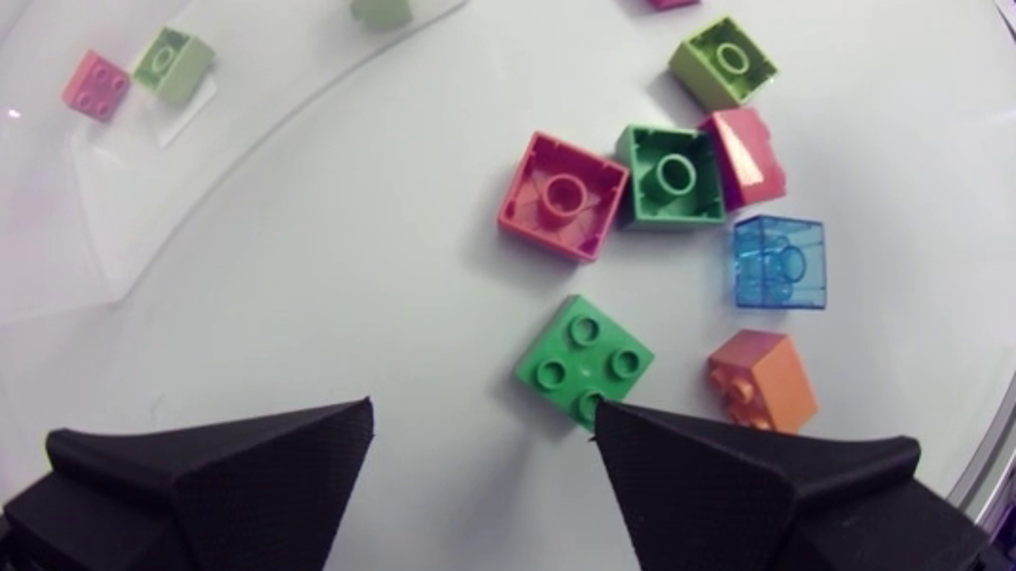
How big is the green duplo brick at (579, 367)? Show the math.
Real size ≈ 3.0 cm
Edges: (552, 403), (614, 323)
Size in the image = √((614 − 552)² + (403 − 323)²) = 101 px
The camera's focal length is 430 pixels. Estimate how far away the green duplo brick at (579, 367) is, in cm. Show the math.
Distance from the camera = focal length × real size / size in the image = 430 × 3.0 / 101 = 12.8 cm
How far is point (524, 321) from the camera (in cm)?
14.5
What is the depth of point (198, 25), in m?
0.155
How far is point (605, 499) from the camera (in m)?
0.142
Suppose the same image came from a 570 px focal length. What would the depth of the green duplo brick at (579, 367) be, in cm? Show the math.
Distance from the camera = focal length × real size / size in the image = 570 × 3.0 / 101 = 16.9 cm
